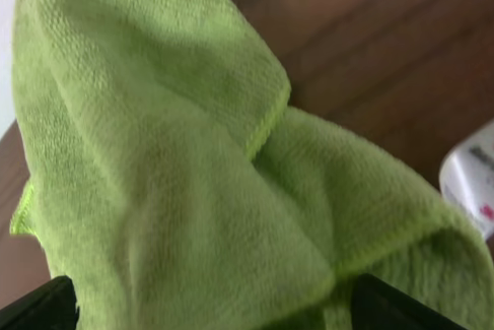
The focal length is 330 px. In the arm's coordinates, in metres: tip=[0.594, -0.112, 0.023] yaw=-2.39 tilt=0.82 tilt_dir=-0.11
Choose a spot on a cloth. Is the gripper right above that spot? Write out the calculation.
Cloth: pixel (213, 208)
Going straight down, the gripper lands at: (208, 301)
Offset right in the picture ≈ 0.005 m
Offset up in the picture ≈ 0.027 m
Picture right, in the arm's axes = (cos(yaw), sin(yaw)) = (cos(-2.39), sin(-2.39)) = (-0.731, -0.683)
Picture up, in the arm's axes = (-sin(yaw), cos(yaw)) = (0.683, -0.731)
Move = offset right × picture right + offset up × picture up = 0.005 × (-0.731, -0.683) + 0.027 × (0.683, -0.731) = (0.015, -0.023) m
Target = tip + move = (0.594, -0.112) + (0.015, -0.023) = (0.609, -0.135) m
Length of the move = √(0.015² + (-0.023)²) = 0.027 m
Lined up (within 0.02 m)? 0.027 ≥ 0.02, so no
